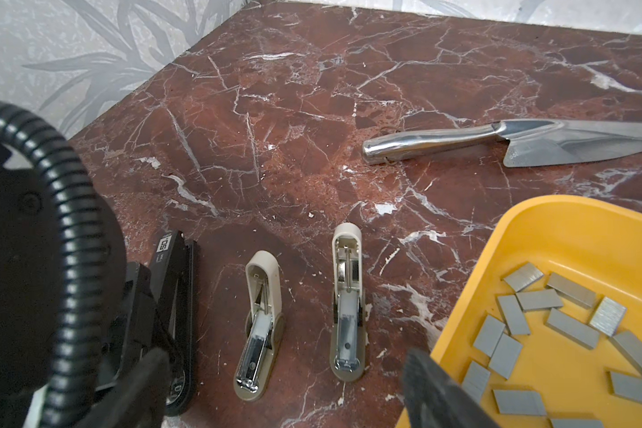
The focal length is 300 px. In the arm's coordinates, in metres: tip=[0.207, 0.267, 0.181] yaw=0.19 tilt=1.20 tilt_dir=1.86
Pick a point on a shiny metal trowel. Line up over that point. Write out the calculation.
Shiny metal trowel: pixel (544, 141)
Spot straight below the gripper: (340, 424)
Gap right in the picture ≈ 0.229 m
Gap up in the picture ≈ 0.201 m
Picture right, in the arm's axes = (cos(yaw), sin(yaw)) = (cos(0.19), sin(0.19)) = (0.982, 0.189)
Picture up, in the arm's axes = (-sin(yaw), cos(yaw)) = (-0.189, 0.982)
Move = gap right × picture right + gap up × picture up = 0.229 × (0.982, 0.189) + 0.201 × (-0.189, 0.982) = (0.187, 0.241) m
Target = tip + move = (0.207, 0.267) + (0.187, 0.241) = (0.394, 0.508) m
Length of the move = √(0.187² + 0.241²) = 0.305 m
Lined up before the move (within 0.02 m)? 0.305 ≥ 0.02, so no
